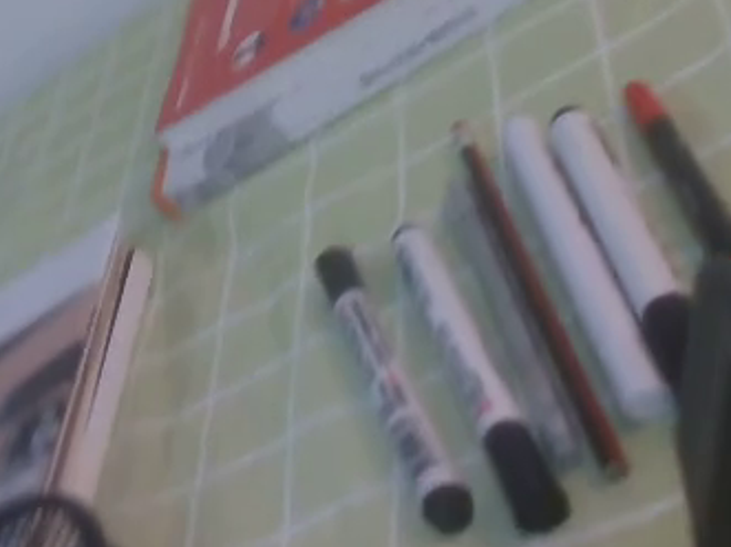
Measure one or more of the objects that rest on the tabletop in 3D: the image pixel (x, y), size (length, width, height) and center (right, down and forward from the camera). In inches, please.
white marker: [535, 499], [5.2, 0.7, 0.6], [1.3, 1.1, 16.9] in

